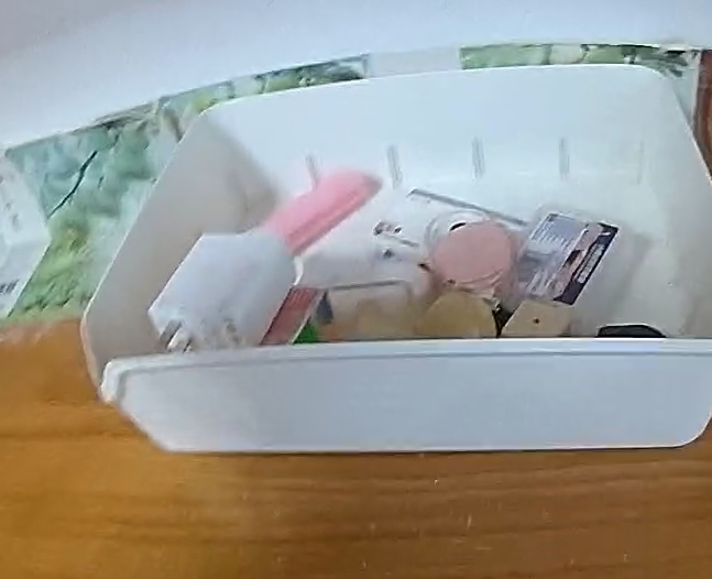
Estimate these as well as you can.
Tell me which of the spot at pixel (196,511) and the spot at pixel (314,173) sits nearer to the lens.
a) the spot at pixel (196,511) b) the spot at pixel (314,173)
Answer: a)
What's the range from the camera to the spot at pixel (532,532)?
a) 11.1 inches b) 21.5 inches
Answer: a)
Give the depth of the spot at pixel (365,227) relative to the camera.
a) 18.2 inches b) 6.2 inches c) 10.6 inches
Answer: a)
Need the farther of the spot at pixel (457,291) and the spot at pixel (255,375) from the camera.
a) the spot at pixel (457,291) b) the spot at pixel (255,375)
Answer: a)
What's the depth to the spot at pixel (122,378)?
a) 2.6 inches b) 5.5 inches c) 1.2 inches d) 11.8 inches
Answer: d)
